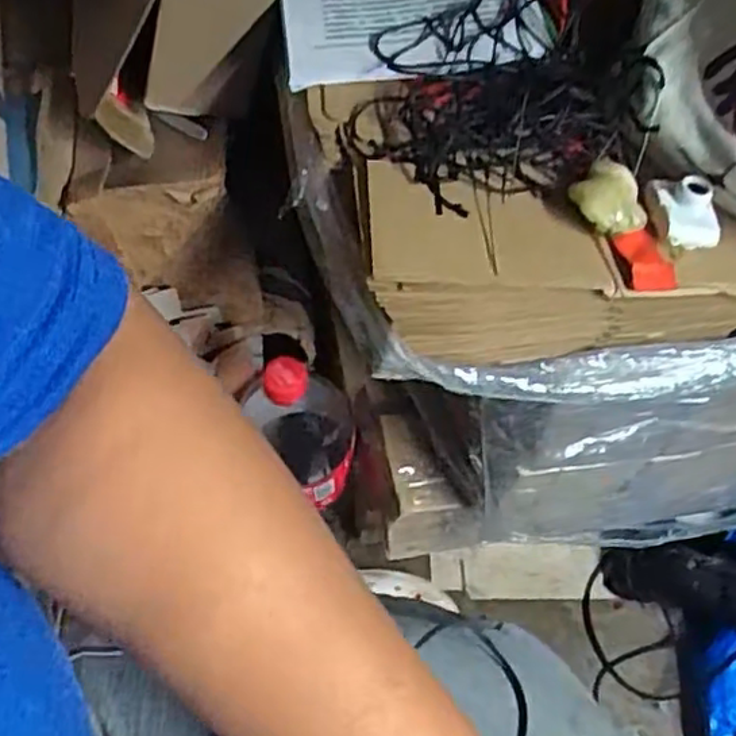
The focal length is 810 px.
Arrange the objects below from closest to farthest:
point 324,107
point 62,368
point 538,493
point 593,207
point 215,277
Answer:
point 62,368 → point 593,207 → point 324,107 → point 538,493 → point 215,277

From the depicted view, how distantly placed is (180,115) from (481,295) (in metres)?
0.29

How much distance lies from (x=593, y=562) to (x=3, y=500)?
665mm

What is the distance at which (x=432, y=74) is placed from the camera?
1.513ft

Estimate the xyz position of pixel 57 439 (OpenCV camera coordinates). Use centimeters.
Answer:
(-8.9, 2.0, 23.3)

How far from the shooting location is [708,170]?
41.8 cm

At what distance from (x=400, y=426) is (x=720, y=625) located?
350 mm

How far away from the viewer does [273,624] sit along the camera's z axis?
9.13 inches

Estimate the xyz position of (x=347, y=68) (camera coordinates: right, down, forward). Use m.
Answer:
(-0.012, -0.175, 0.468)

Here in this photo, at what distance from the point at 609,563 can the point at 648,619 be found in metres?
0.06

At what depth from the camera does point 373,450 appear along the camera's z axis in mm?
665

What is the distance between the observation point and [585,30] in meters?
0.46

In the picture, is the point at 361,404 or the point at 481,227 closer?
the point at 481,227

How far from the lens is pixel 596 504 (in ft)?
1.89

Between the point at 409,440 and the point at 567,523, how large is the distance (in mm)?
132

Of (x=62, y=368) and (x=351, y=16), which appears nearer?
(x=62, y=368)

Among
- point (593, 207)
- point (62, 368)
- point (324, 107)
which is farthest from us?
point (324, 107)

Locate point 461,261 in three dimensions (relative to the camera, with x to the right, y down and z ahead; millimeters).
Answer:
(47, -54, 411)

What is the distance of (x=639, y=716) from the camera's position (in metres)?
0.74

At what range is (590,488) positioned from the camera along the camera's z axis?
1.825 feet

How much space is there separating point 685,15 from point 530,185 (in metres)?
0.12

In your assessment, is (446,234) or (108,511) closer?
(108,511)

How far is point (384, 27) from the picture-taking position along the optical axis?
0.48 meters
